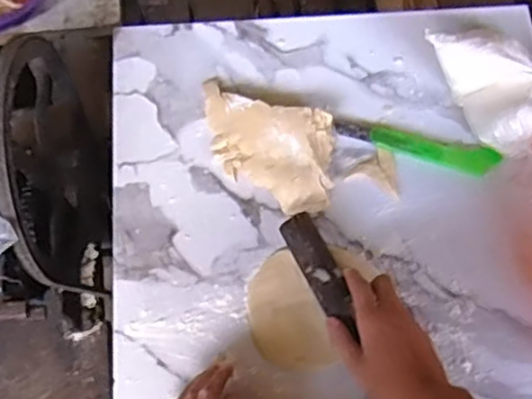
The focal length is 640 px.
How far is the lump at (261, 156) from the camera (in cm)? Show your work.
Edges: (206, 82), (323, 210)
Actual size ≈ 18.8 cm
Apparent size = √((323 − 206)² + (210 − 82)²) = 173 px
Distance = focal length × actual size / apparent size = 640 × 18.8 / 173 = 69.5 cm
